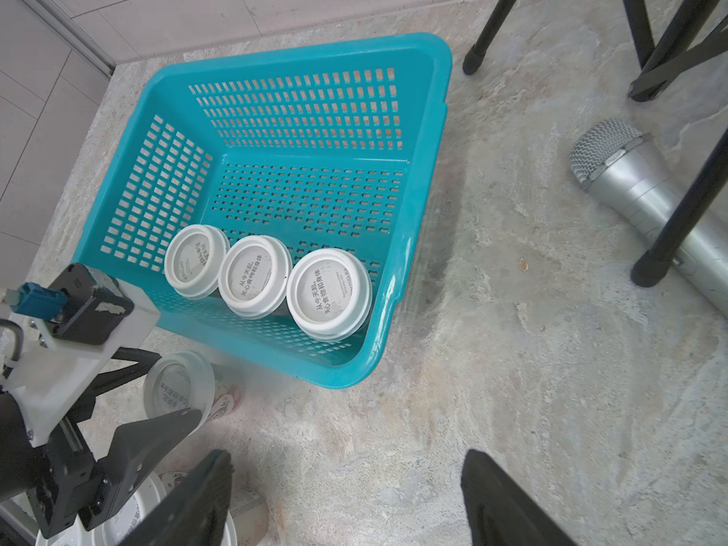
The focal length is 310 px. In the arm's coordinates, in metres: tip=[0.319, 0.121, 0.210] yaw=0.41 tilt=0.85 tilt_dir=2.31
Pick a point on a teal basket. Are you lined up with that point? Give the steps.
Teal basket: at (285, 144)
Going straight down, the gripper lands at: (425, 423)
Error right in the image ~ -0.146 m
Error up in the image ~ 0.299 m
Image right, in the arm's axes = (cos(yaw), sin(yaw)) = (cos(0.41), sin(0.41)) = (0.917, 0.399)
Image up, in the arm's axes = (-sin(yaw), cos(yaw)) = (-0.399, 0.917)
Move = error right * image right + error up * image up = -0.146 * (0.917, 0.399) + 0.299 * (-0.399, 0.917) = (-0.253, 0.216) m
Goal = tip + move = (0.319, 0.121) + (-0.253, 0.216) = (0.066, 0.337) m
Distance to move = sqrt((-0.253)**2 + 0.216**2) = 0.333 m
Lined up (within 0.02 m)? 0.333 >= 0.02, so no
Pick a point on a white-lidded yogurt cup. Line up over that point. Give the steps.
White-lidded yogurt cup: at (330, 283)
Going straight down, the gripper lands at: (425, 423)
Error right in the image ~ -0.061 m
Error up in the image ~ 0.103 m
Image right, in the arm's axes = (cos(yaw), sin(yaw)) = (cos(0.41), sin(0.41)) = (0.917, 0.399)
Image up, in the arm's axes = (-sin(yaw), cos(yaw)) = (-0.399, 0.917)
Move = error right * image right + error up * image up = -0.061 * (0.917, 0.399) + 0.103 * (-0.399, 0.917) = (-0.097, 0.070) m
Goal = tip + move = (0.319, 0.121) + (-0.097, 0.070) = (0.222, 0.191) m
Distance to move = sqrt((-0.097)**2 + 0.070**2) = 0.120 m
Lined up to begin with (within 0.02 m)? 0.120 >= 0.02, so no
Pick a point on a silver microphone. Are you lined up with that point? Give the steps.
Silver microphone: at (619, 165)
Going straight down, the gripper lands at: (425, 423)
Error right in the image ~ 0.161 m
Error up in the image ~ 0.175 m
Image right, in the arm's axes = (cos(yaw), sin(yaw)) = (cos(0.41), sin(0.41)) = (0.917, 0.399)
Image up, in the arm's axes = (-sin(yaw), cos(yaw)) = (-0.399, 0.917)
Move = error right * image right + error up * image up = 0.161 * (0.917, 0.399) + 0.175 * (-0.399, 0.917) = (0.078, 0.225) m
Goal = tip + move = (0.319, 0.121) + (0.078, 0.225) = (0.397, 0.346) m
Distance to move = sqrt(0.078**2 + 0.225**2) = 0.238 m
Lined up (within 0.02 m)? 0.238 >= 0.02, so no
